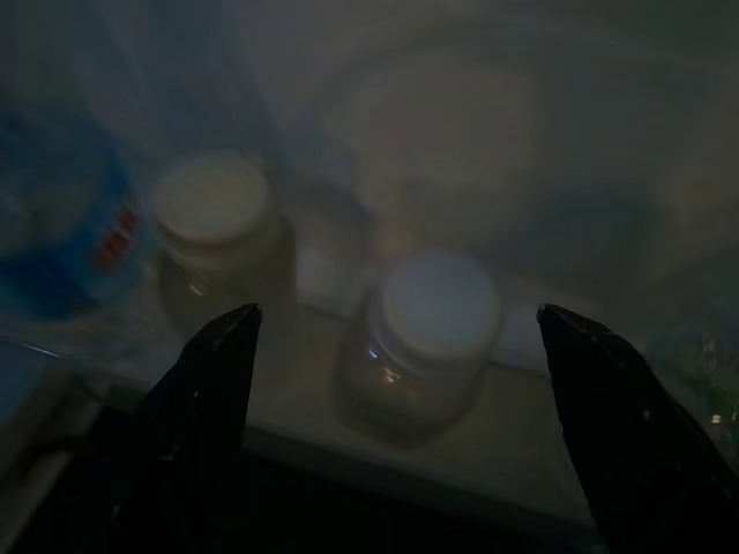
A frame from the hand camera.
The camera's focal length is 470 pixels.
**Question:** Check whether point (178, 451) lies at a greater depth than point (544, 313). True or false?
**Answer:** false

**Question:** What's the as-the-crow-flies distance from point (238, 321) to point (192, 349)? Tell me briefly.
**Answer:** As the crow flies, point (238, 321) to point (192, 349) is 14 millimeters.

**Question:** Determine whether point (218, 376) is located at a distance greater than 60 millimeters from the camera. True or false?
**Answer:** true

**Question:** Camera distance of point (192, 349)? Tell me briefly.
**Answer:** The distance between the lens and point (192, 349) is 85 millimeters.

